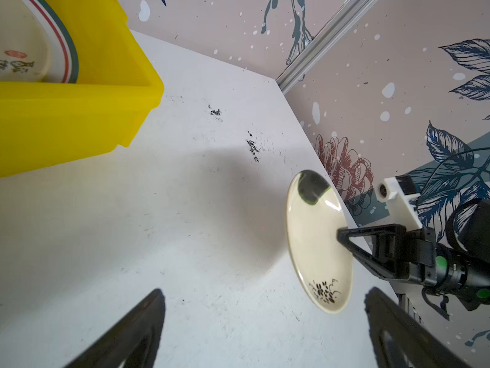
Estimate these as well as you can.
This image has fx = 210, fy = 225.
Q1. Which of the image's two halves, right or left, should you print if you want the small cream plate at pixel (322, 259) in the print?
A. left B. right
A1. B

Q2. In an upside-down mirrored copy of this picture, flipped only top to bottom, which half holds the small cream plate at pixel (322, 259): left or right?
A. left B. right
A2. B

